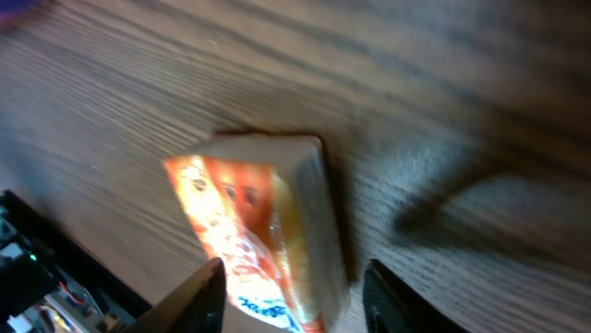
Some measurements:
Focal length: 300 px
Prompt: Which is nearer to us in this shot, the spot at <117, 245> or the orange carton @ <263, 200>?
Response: the orange carton @ <263, 200>

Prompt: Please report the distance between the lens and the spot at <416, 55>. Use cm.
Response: 6.7 centimeters

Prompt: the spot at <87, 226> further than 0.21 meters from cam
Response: yes

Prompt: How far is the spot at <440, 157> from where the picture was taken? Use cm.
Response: 7.7 centimeters

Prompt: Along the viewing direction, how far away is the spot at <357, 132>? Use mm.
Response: 86 millimeters

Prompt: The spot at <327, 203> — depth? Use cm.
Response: 9.9 centimeters

